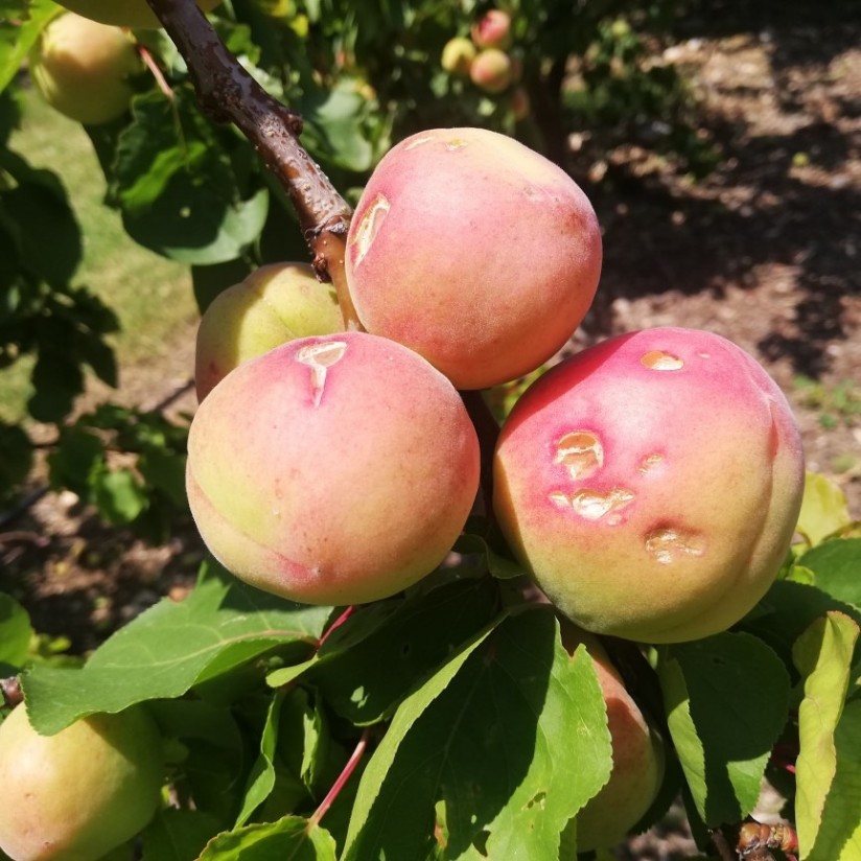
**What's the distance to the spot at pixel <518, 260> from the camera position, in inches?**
8.1in

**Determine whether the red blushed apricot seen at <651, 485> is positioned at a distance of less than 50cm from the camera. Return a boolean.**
True

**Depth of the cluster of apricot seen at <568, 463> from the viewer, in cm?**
20.6cm

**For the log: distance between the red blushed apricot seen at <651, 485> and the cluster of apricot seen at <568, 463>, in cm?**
1.4cm

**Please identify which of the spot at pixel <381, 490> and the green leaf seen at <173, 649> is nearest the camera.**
The spot at pixel <381, 490>

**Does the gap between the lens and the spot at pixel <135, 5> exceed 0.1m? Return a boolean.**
True

